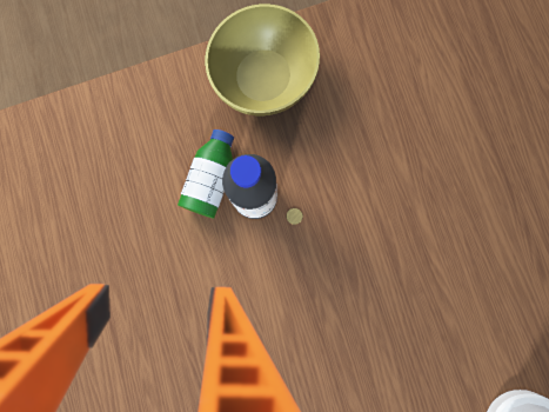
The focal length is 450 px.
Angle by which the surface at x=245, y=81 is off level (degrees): 1
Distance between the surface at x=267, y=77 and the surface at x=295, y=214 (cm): 19.6
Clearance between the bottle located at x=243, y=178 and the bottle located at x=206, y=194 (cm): 0.9
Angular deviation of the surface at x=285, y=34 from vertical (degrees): 39
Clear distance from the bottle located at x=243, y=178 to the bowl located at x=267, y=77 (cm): 6.8
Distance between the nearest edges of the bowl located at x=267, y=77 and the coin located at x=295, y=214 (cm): 12.7
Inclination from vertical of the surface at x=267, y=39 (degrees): 49
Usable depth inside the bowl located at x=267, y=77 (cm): 5.3
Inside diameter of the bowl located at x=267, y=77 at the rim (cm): 13.9
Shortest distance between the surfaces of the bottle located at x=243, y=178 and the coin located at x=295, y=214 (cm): 1.8
